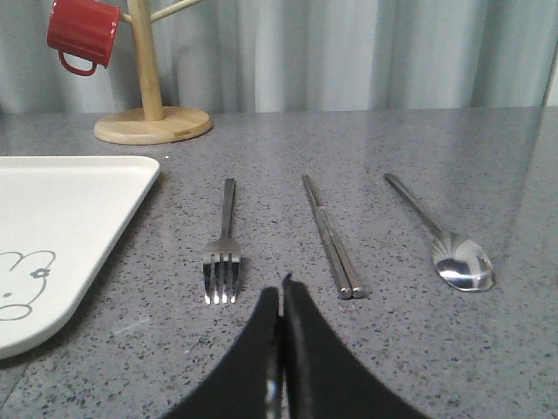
Estimate the true distance between the surface at <393, 377> and the surface at <456, 314>.
Options: 4.6 in | 2.5 in

2.5 in

Quick one: the surface at <393, 377> or the surface at <23, 316>, which is farther out from the camera?
Options: the surface at <23, 316> | the surface at <393, 377>

the surface at <23, 316>

Tell me the distance from the viewpoint to the surface at <461, 278>.
Options: 22.4 in | 10.4 in | 103.8 in | 48.2 in

10.4 in

